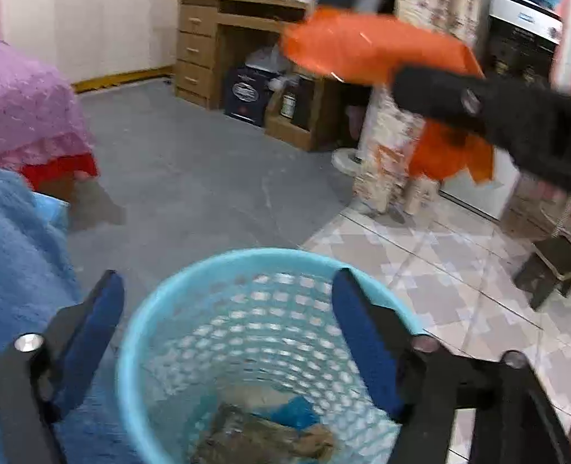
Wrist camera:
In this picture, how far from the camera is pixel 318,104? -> 157.5 cm.
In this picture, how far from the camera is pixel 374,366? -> 9.3 cm.
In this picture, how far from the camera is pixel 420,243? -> 125.7 cm.
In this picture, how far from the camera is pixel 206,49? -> 180.9 cm.
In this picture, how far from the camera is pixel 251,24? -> 155.1 cm.
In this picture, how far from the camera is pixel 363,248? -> 117.7 cm.
